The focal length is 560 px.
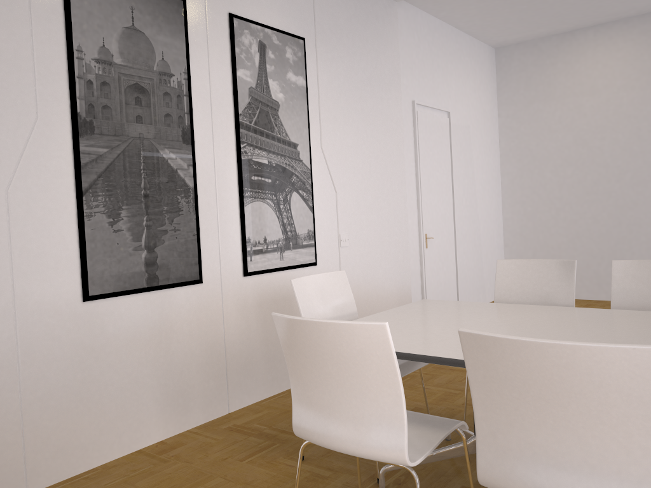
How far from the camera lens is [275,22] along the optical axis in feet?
13.6

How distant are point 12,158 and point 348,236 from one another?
8.97 ft

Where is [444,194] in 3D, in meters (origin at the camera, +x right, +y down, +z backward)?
(1.37, -0.44, -6.53)

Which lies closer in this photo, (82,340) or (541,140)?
(82,340)

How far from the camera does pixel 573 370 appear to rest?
1.34 meters

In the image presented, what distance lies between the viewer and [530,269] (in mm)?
3442

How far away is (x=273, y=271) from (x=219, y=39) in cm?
162

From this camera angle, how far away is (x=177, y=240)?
3.39 meters

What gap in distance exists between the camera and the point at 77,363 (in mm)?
2905

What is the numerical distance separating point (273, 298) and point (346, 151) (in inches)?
58.7

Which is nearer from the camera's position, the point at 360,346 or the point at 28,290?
the point at 360,346

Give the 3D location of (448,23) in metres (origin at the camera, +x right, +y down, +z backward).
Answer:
(1.48, -2.51, -6.78)

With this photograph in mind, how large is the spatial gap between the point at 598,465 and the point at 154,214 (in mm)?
2605

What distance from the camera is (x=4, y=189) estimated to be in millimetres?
2648

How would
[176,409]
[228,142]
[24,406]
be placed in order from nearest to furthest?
[24,406] → [176,409] → [228,142]

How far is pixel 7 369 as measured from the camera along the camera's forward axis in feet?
8.66

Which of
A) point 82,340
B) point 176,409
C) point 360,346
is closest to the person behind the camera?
point 360,346

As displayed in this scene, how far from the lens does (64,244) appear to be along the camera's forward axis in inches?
113

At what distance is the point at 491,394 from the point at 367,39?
4.18 m

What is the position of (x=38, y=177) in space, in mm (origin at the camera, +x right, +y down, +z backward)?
(-1412, -269, -2773)

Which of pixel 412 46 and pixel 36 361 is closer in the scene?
pixel 36 361

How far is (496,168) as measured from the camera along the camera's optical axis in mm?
7876

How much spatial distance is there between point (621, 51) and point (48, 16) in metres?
6.62
